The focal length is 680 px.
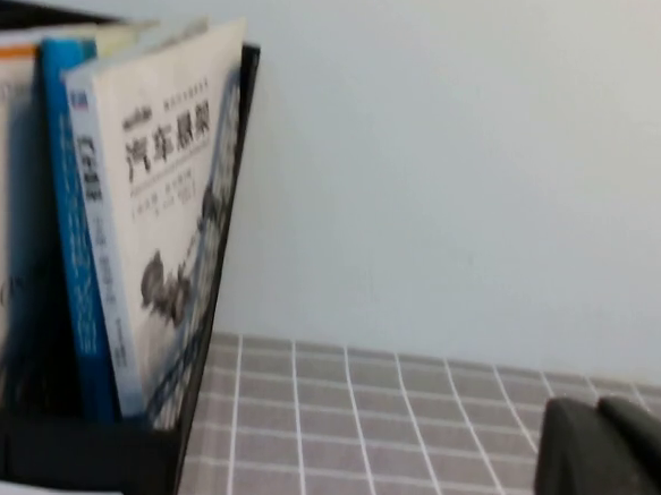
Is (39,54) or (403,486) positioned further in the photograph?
(403,486)

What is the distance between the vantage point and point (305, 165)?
1.894 ft

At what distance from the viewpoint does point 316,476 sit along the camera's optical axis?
1.524ft

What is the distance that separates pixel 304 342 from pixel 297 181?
6.22 inches

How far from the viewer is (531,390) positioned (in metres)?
0.642

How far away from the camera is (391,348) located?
65.3 cm

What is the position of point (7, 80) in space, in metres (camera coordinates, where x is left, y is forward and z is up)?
(0.153, 0.325, 0.079)

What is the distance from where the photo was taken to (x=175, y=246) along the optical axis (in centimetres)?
43.1

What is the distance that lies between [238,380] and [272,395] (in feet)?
0.110

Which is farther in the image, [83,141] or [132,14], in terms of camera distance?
[132,14]

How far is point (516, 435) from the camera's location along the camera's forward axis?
1.850 feet

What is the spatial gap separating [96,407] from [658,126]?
0.501 metres

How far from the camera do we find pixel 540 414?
605 millimetres

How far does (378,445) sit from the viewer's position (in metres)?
0.513

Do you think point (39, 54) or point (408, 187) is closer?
point (39, 54)

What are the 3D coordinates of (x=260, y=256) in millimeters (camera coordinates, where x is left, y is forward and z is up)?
(63, 606, -8)

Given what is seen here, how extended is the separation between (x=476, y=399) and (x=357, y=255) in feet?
0.543

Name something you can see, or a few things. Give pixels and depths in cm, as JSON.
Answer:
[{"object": "black book stand", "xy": [61, 453], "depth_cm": 33.7}, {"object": "grey grid table", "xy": [355, 431], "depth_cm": 52.5}]
